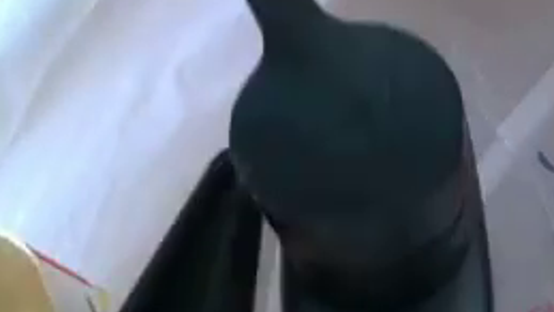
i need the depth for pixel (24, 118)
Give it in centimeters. Around 15.7 cm.
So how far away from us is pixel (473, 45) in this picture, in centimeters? Around 21.5 cm.
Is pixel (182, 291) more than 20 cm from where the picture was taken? No.
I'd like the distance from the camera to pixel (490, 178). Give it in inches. Around 8.0 in.
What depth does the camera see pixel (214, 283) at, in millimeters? Around 94 mm.
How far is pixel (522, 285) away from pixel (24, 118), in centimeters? Around 13.2 cm.
